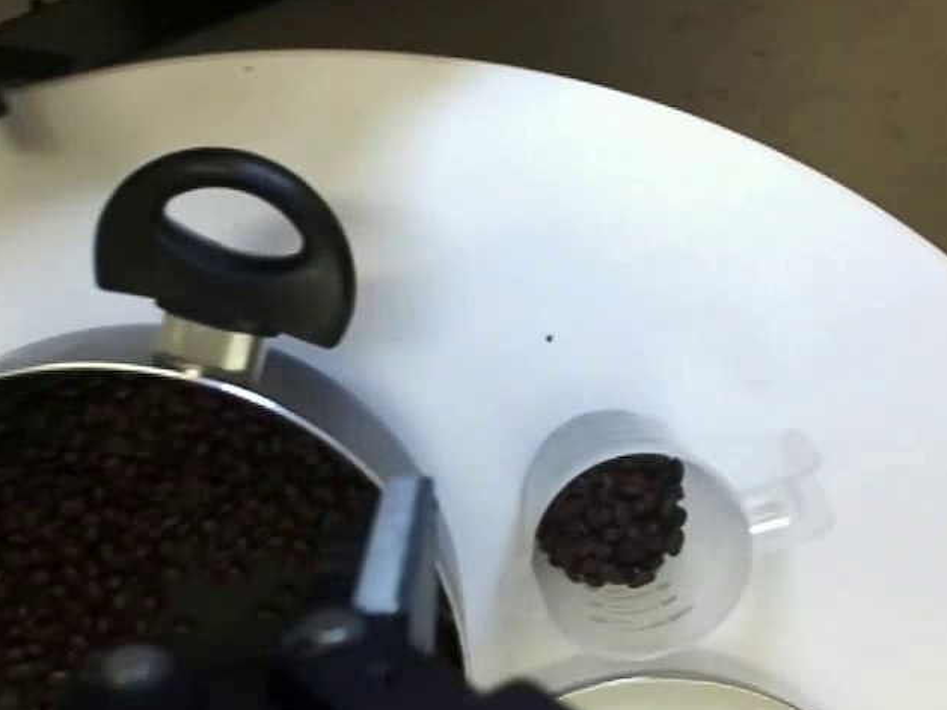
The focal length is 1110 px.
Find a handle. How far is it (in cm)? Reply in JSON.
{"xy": [258, 296], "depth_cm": 35.6}
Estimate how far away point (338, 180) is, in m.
0.455
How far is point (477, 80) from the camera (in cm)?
45.2
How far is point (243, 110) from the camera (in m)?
0.446
